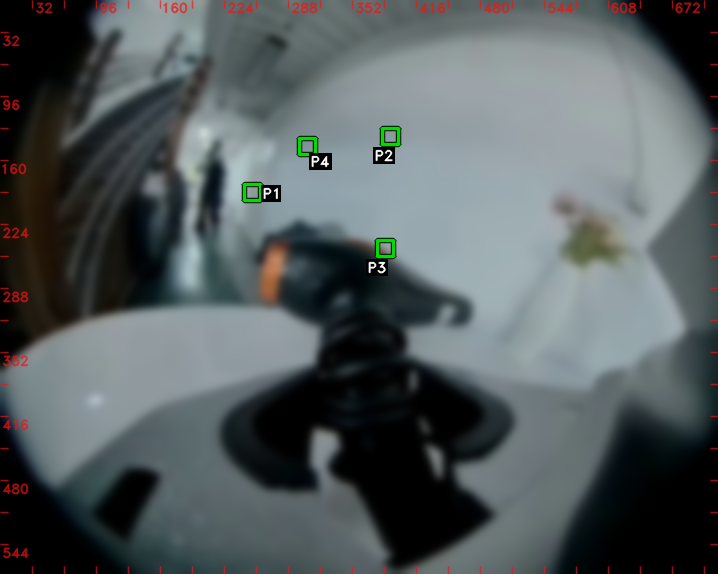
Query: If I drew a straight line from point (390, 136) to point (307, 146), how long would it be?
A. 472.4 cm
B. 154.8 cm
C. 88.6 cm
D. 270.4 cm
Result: C
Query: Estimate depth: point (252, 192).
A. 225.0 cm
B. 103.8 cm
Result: A
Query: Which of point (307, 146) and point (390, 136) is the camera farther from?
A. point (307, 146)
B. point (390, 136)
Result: A
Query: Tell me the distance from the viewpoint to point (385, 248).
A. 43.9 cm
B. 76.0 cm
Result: B
